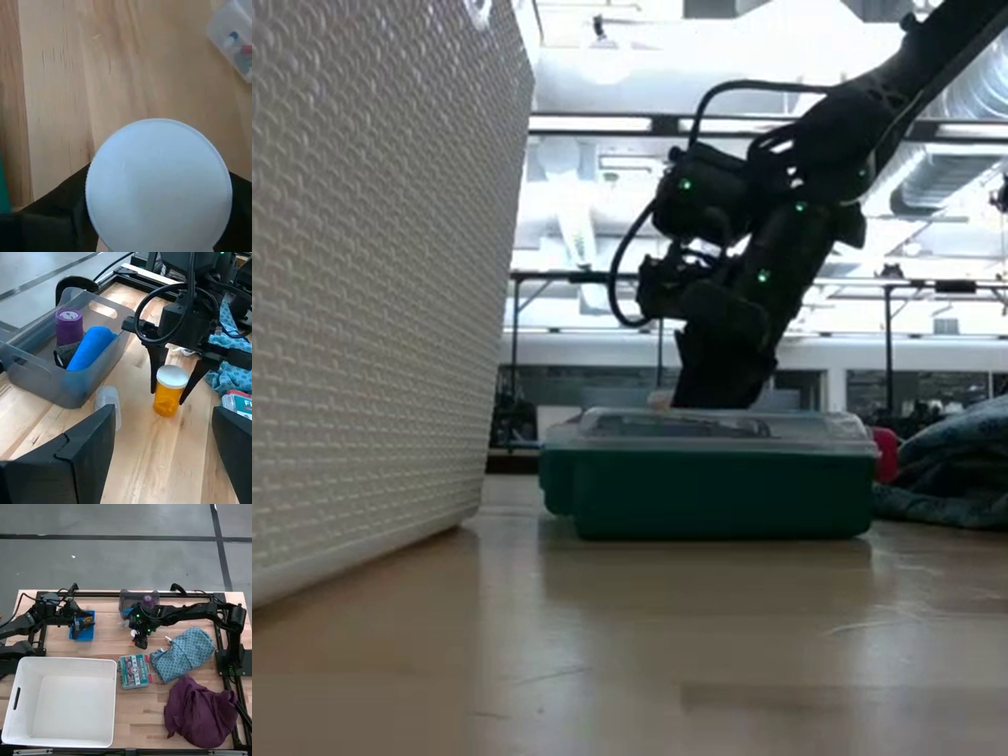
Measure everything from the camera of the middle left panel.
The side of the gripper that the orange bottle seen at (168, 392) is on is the right.
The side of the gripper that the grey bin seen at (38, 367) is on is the left.
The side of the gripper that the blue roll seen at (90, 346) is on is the left.
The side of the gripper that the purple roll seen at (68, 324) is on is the left.
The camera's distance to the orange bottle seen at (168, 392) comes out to 31.6cm.
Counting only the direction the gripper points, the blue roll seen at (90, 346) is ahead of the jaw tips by 22.3cm.
